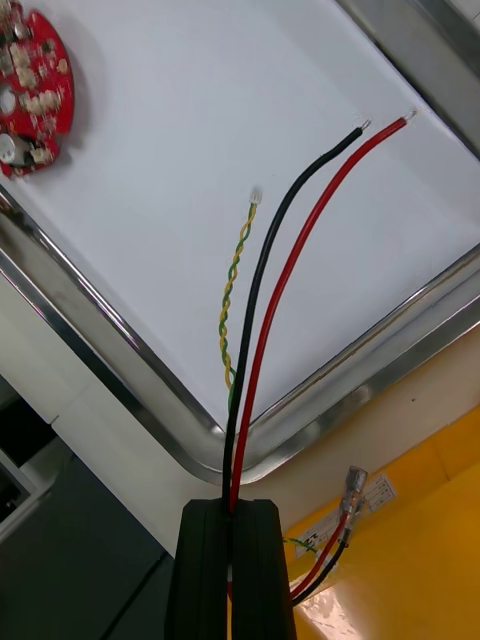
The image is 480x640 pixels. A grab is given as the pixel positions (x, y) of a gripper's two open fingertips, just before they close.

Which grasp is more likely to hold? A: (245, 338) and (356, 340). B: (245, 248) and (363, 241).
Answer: B

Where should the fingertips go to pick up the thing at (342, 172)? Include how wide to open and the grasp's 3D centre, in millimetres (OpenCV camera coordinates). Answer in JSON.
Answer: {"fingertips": [[275, 205], [344, 242]], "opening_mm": 38, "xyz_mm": [38, -47, 192]}

